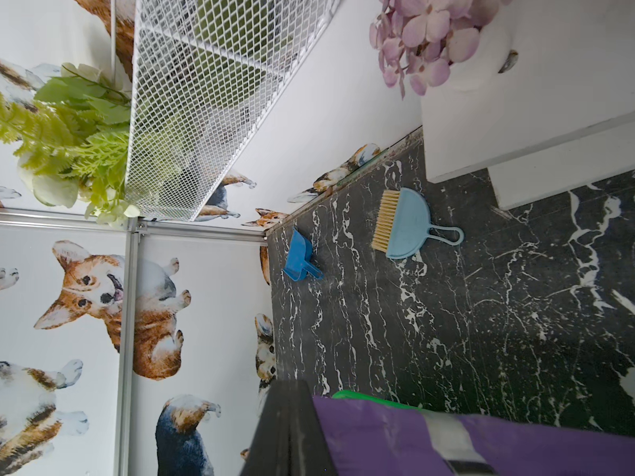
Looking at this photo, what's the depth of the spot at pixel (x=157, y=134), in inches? 9.1 inches
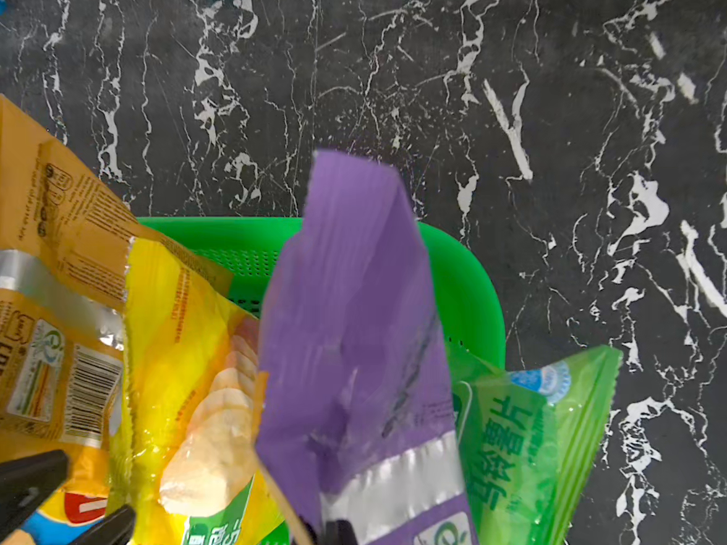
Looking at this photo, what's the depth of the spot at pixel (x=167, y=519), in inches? 5.7 inches
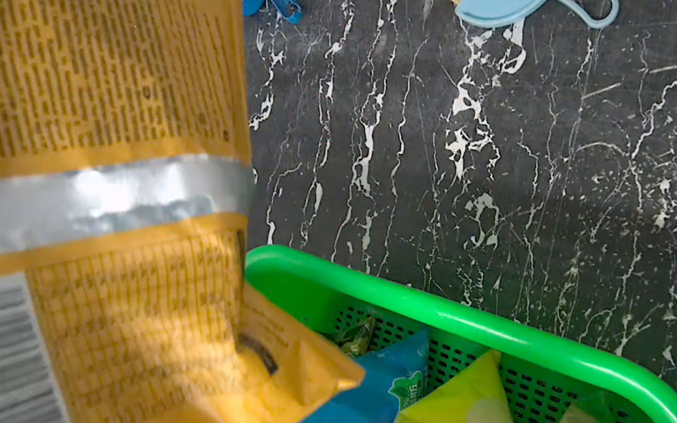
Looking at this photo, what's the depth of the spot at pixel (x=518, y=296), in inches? 13.7 inches
